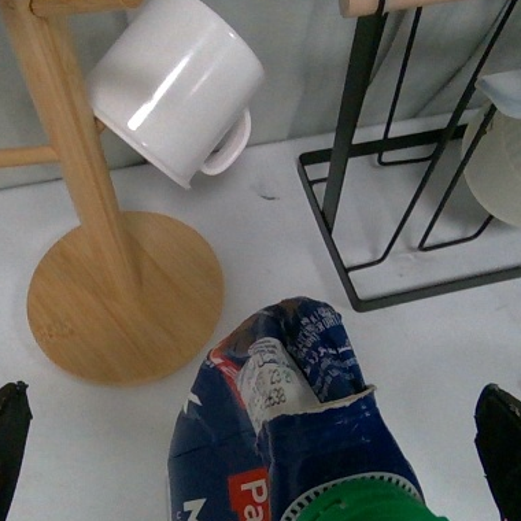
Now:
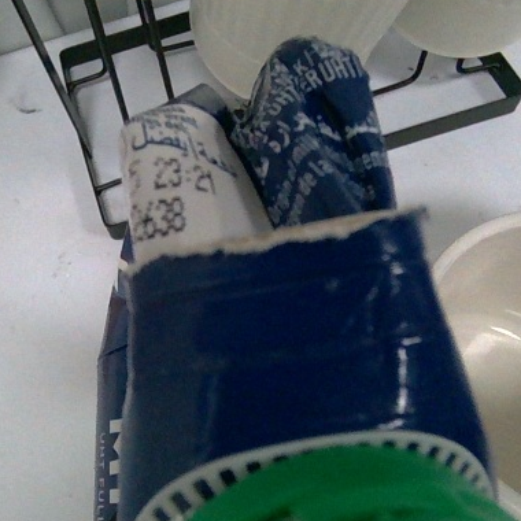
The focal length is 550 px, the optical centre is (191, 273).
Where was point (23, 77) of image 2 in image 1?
[260, 169]
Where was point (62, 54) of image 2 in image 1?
[301, 156]
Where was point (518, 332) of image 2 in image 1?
out of view
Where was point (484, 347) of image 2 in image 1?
out of view
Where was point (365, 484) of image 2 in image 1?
on the gripper
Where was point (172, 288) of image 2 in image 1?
moved
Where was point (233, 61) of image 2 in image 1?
out of view
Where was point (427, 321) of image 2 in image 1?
on the gripper
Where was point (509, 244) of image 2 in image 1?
out of view
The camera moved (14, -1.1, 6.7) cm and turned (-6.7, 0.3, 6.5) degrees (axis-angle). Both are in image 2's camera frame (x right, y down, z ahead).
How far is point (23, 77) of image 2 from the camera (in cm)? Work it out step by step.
Same point in image 1: (260, 169)
Lens distortion: small
Corrected for the turn = (260, 169) rotated by (6.7, -0.3, -6.5) degrees = (243, 93)
Disparity in x = 243 − 23 = 220 px
Pixels from centre = 243 − 191 = 52 px
Depth = (focal length × move right − pixels from centre × move ahead) / disparity = (550 × 14 − 52 × 6.7) / 220 = (7700 − 348.4) / 220 = 7351.6 / 220 = 33.4 cm
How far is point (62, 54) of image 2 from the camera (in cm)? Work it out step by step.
Same point in image 1: (301, 156)
Lens distortion: small
Corrected for the turn = (301, 156) rotated by (6.7, -0.3, -6.5) degrees = (284, 75)
Disparity in x = 284 − 62 = 222 px
Pixels from centre = 284 − 191 = 93 px
Depth = (focal length × move right − pixels from centre × move ahead) / disparity = (550 × 14 − 93 × 6.7) / 222 = (7700 − 623.1) / 222 = 7076.9 / 222 = 31.9 cm
